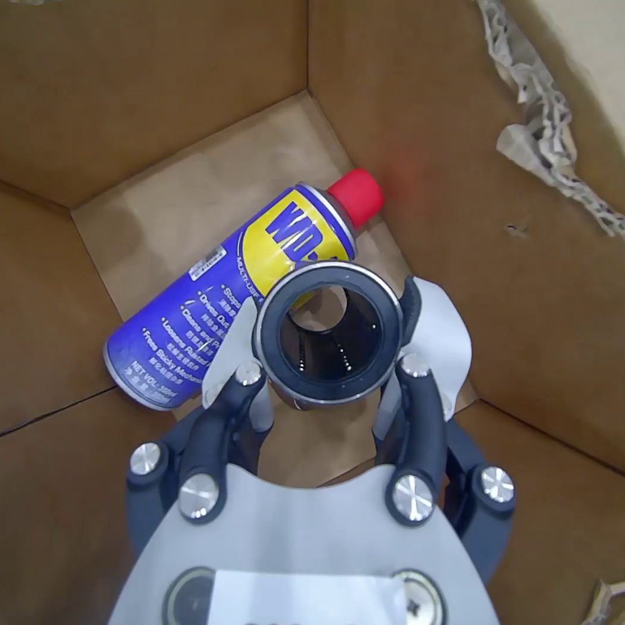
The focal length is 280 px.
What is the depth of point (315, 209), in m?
0.157
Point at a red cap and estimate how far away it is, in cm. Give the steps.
Position in the image: (356, 195)
Edge pixels: (344, 176), (374, 216)
Size in the image = sqrt((374 - 344)^2 + (216 - 176)^2) = 50 px
True size: about 3.3 cm
Depth = focal length * true size / size in the image = 280 * 3.3 / 50 = 18.5 cm
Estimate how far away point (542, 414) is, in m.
0.148
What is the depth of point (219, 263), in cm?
15.9
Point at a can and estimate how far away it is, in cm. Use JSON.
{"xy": [228, 289], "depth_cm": 15.6}
